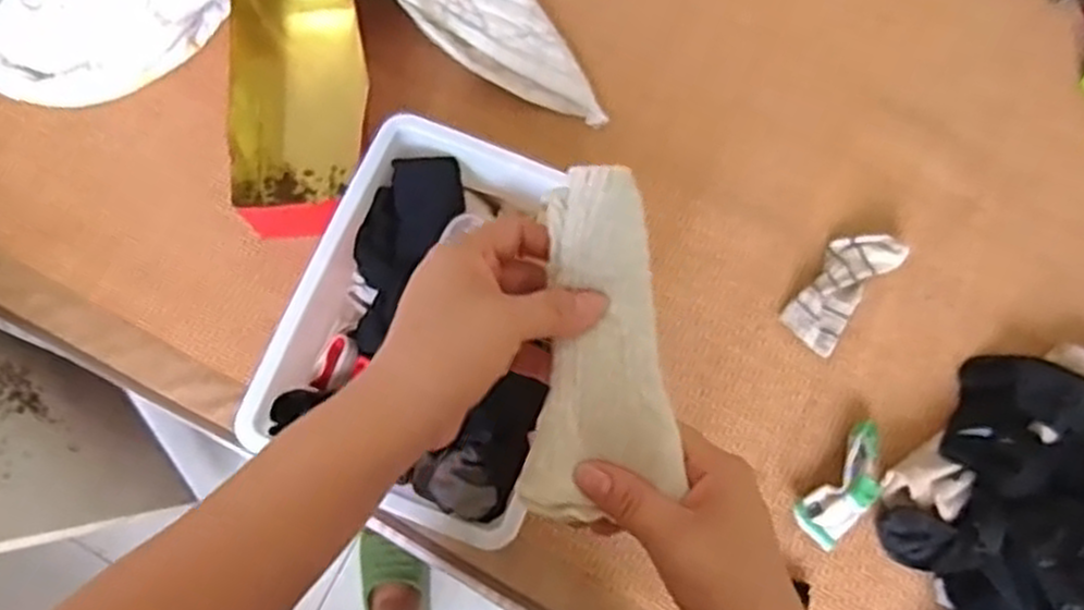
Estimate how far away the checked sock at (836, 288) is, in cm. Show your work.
Edge pixels: (888, 234), (802, 342)
Real span ≈ 14.9 cm
Span in the image = √((888 - 802)² + (342 - 234)²) = 138 px
Focal length ≈ 810 px
Depth = focal length · real span / span in the image = 810 · 14.9 / 138 = 87.5 cm
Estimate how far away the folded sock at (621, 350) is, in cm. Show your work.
Edge pixels: (551, 193), (601, 514)
Real span ≈ 15.4 cm
Span in the image = √((601 - 551)² + (514 - 193)²) = 325 px
Depth = focal length · real span / span in the image = 810 · 15.4 / 325 = 38.4 cm
